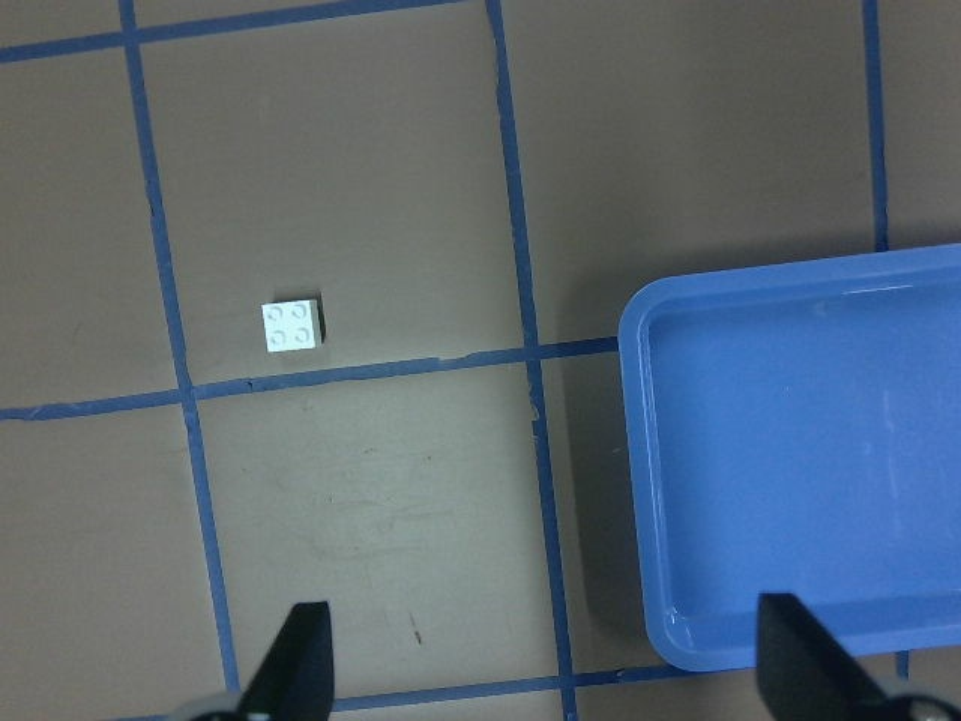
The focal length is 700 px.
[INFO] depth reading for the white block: 0.460 metres
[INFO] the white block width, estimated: 0.035 metres
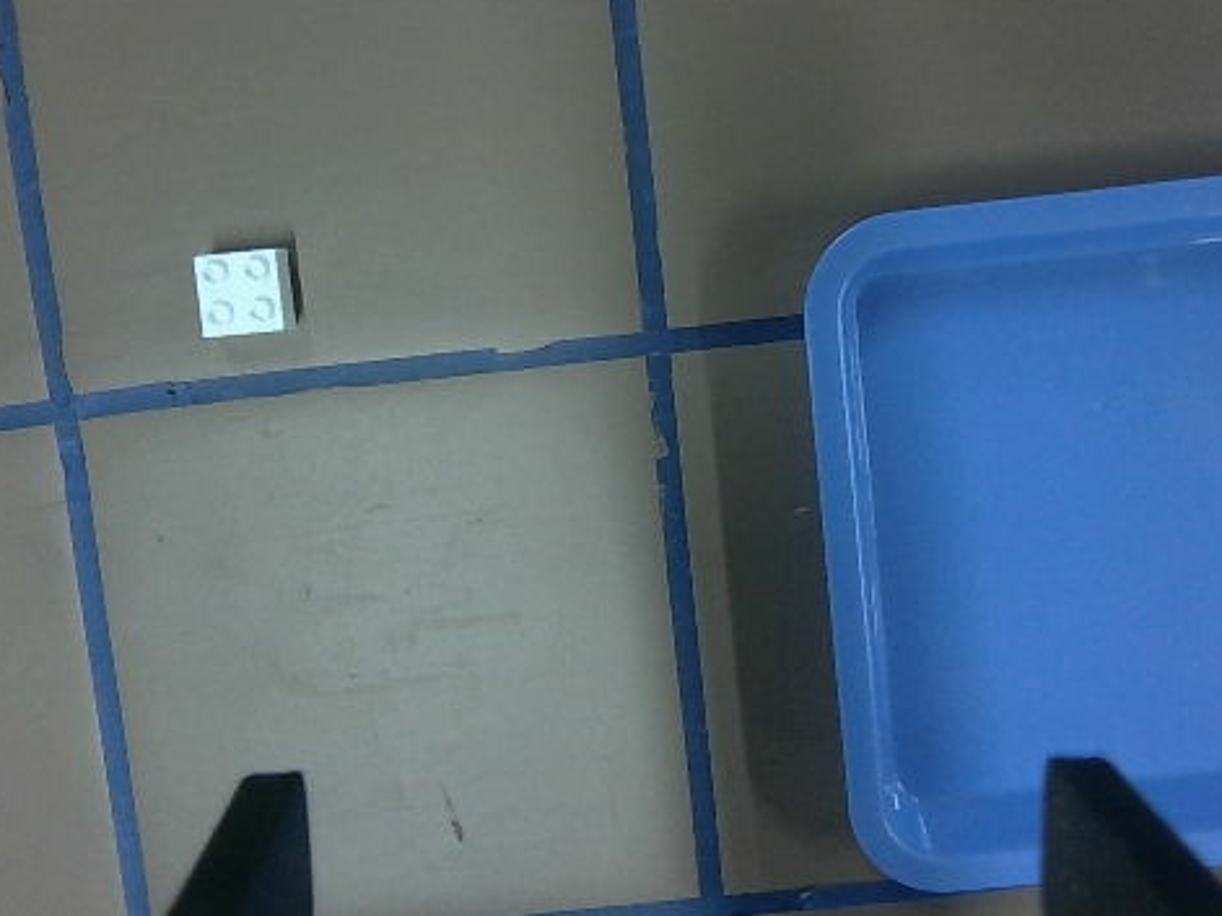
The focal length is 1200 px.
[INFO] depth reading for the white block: 0.464 metres
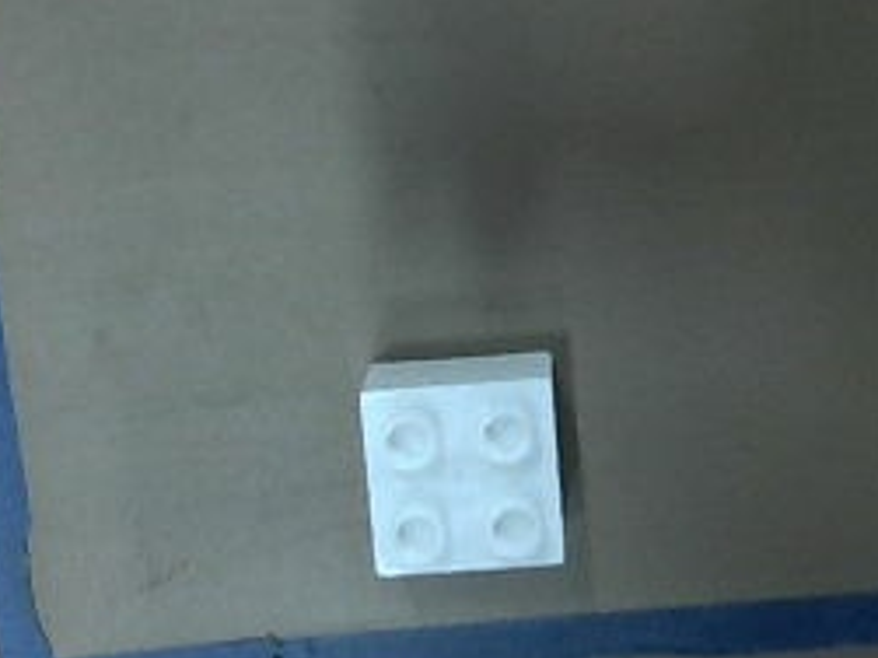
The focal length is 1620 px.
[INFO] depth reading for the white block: 0.267 metres
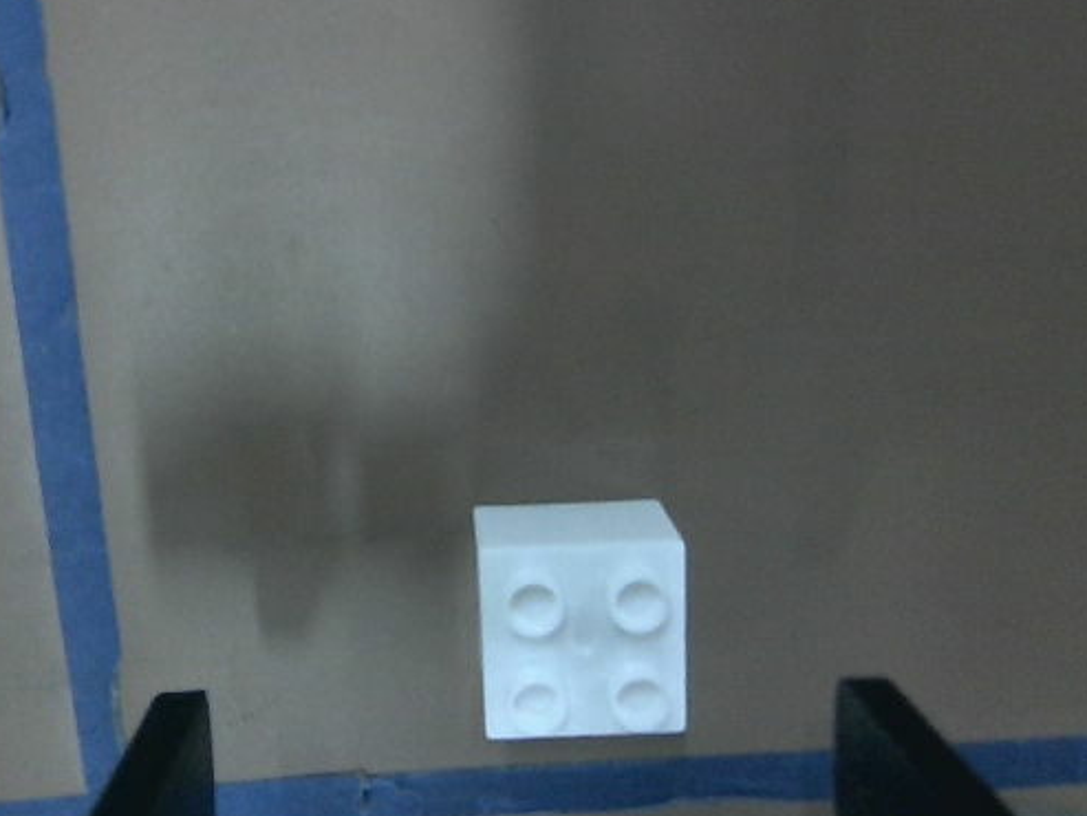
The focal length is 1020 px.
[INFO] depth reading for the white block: 0.159 metres
